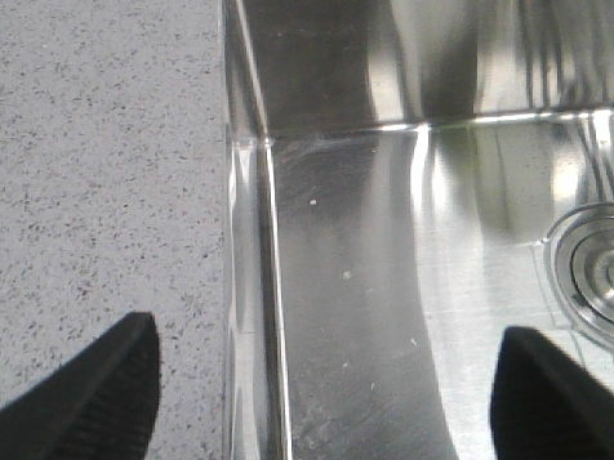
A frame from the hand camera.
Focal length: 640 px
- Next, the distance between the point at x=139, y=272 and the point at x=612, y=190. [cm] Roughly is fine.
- Somewhere around 42 cm.
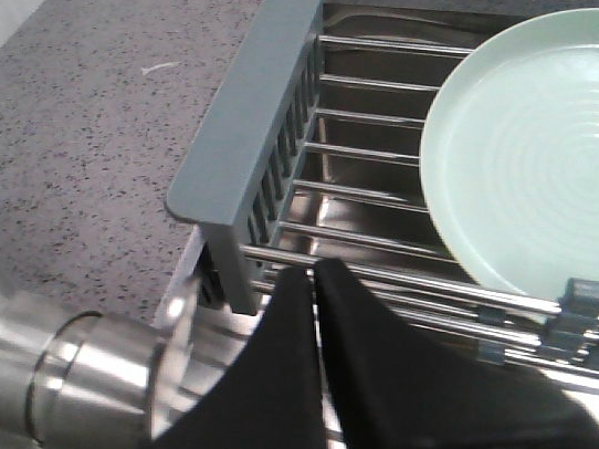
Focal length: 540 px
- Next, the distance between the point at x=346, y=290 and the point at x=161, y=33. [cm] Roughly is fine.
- Somewhere around 32 cm.
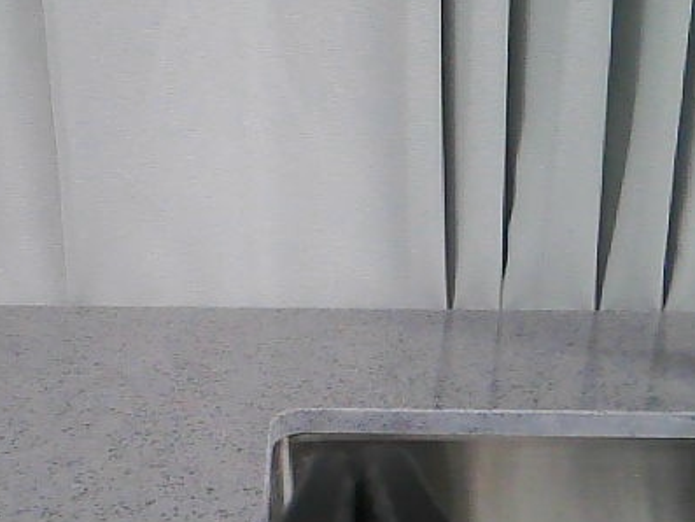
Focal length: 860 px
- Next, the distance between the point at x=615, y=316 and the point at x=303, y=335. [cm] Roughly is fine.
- Somewhere around 22 cm.
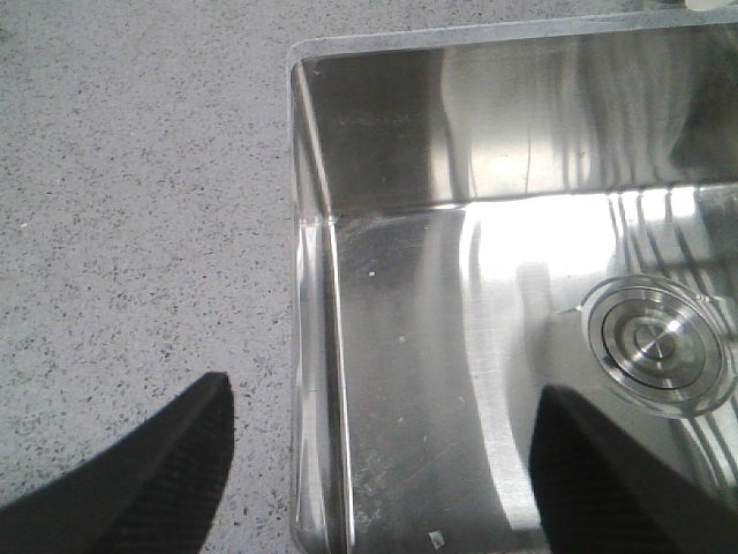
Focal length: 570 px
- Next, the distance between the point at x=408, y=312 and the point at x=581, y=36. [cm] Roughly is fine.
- Somewhere around 26 cm.
